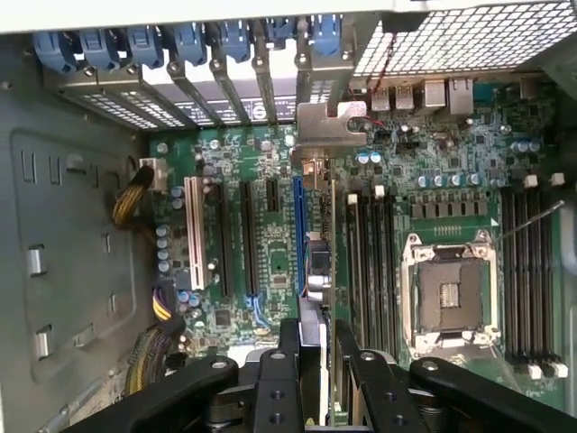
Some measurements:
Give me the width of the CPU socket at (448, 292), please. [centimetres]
7.7cm
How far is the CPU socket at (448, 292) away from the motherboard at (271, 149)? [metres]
0.180m
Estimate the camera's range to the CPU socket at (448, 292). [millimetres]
280mm
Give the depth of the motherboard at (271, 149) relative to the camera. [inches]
10.9in
